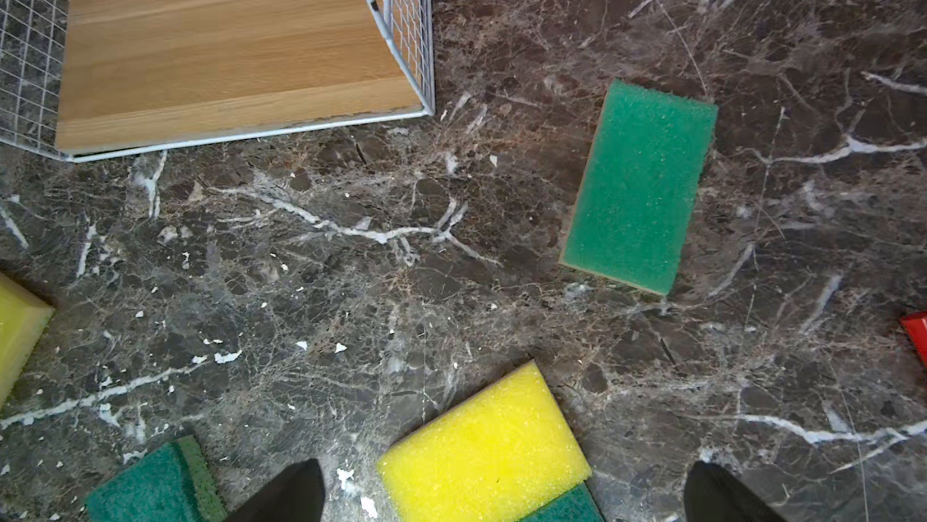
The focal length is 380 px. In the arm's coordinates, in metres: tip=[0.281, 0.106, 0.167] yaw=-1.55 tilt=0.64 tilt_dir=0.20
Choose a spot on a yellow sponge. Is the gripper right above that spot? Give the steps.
Yellow sponge: at (496, 457)
Going straight down, the gripper lands at: (526, 398)
Gap right in the image ≈ -0.019 m
Gap up in the image ≈ -0.032 m
Image right, in the arm's axes = (cos(yaw), sin(yaw)) = (cos(-1.55), sin(-1.55)) = (0.021, -1.000)
Image up, in the arm's axes = (-sin(yaw), cos(yaw)) = (1.000, 0.021)
Move = gap right × image right + gap up × image up = -0.019 × (0.021, -1.000) + (-0.032) × (1.000, 0.021) = (-0.032, 0.018) m
Goal = tip + move = (0.281, 0.106) + (-0.032, 0.018) = (0.249, 0.124) m
Length of the move = √((-0.032)² + 0.018²) = 0.037 m
Lined up (within 0.02 m)? 0.037 ≥ 0.02, so no
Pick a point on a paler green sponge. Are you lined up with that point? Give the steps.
Paler green sponge: at (155, 508)
Going straight down, the gripper lands at: (526, 398)
Gap right in the image ≈ -0.243 m
Gap up in the image ≈ -0.067 m
Image right, in the arm's axes = (cos(yaw), sin(yaw)) = (cos(-1.55), sin(-1.55)) = (0.021, -1.000)
Image up, in the arm's axes = (-sin(yaw), cos(yaw)) = (1.000, 0.021)
Move = gap right × image right + gap up × image up = -0.243 × (0.021, -1.000) + (-0.067) × (1.000, 0.021) = (-0.072, 0.242) m
Goal = tip + move = (0.281, 0.106) + (-0.072, 0.242) = (0.209, 0.348) m
Length of the move = √((-0.072)² + 0.242²) = 0.252 m
Lined up (within 0.02 m)? 0.252 ≥ 0.02, so no
